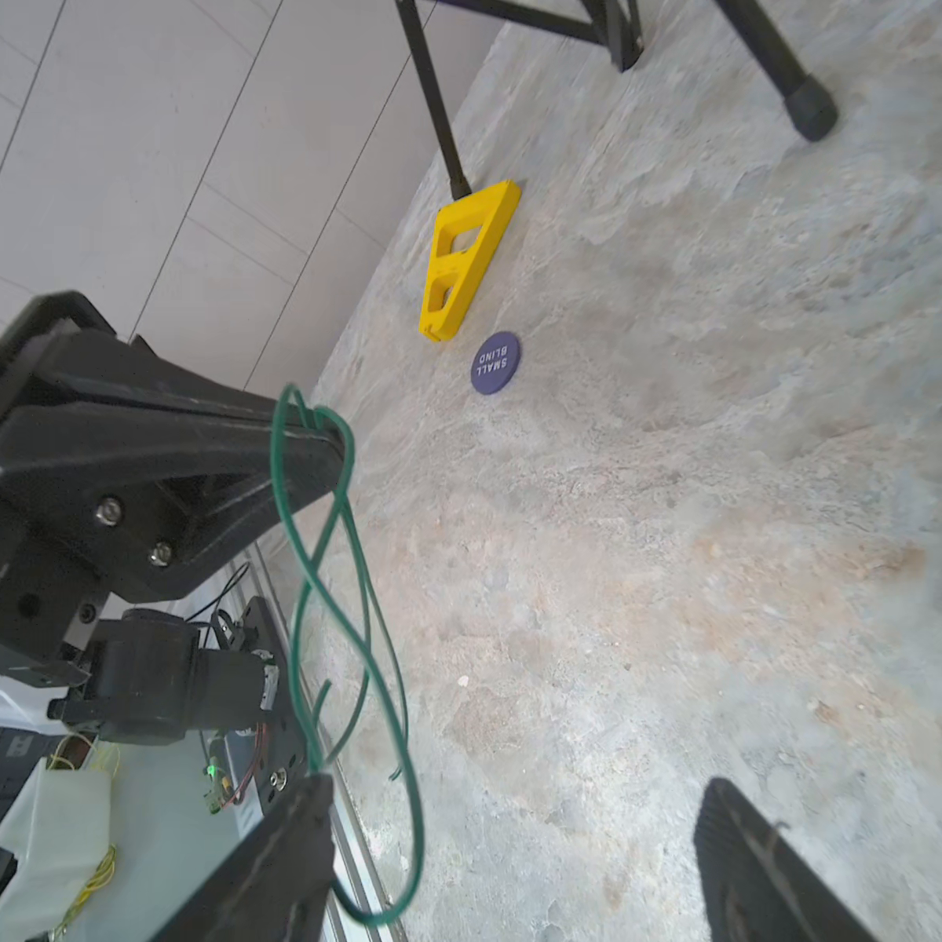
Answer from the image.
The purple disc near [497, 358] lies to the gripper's left.
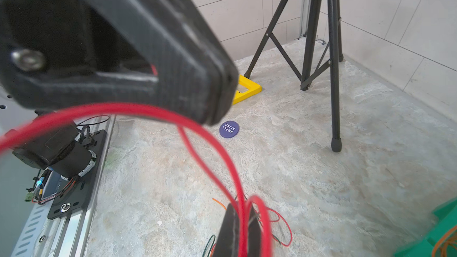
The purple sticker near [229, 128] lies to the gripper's left.
